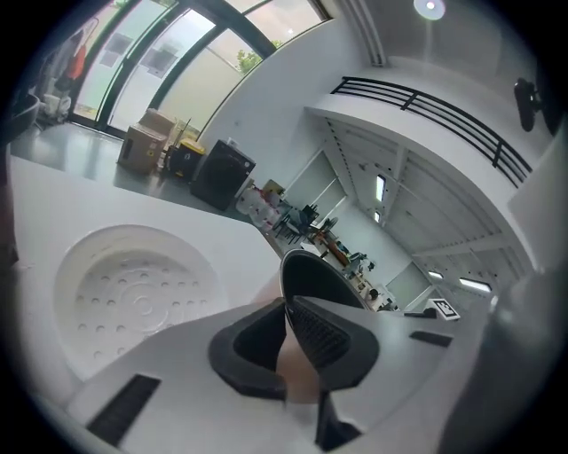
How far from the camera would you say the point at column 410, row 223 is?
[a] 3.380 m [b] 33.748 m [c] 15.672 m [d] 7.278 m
[a] 3.380 m
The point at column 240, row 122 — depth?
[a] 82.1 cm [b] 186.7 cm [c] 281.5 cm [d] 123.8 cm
[b] 186.7 cm
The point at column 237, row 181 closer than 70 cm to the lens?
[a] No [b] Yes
[a] No
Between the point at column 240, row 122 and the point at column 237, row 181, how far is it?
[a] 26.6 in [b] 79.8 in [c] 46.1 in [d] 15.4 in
[c] 46.1 in
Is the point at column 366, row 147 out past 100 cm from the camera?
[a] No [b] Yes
[b] Yes
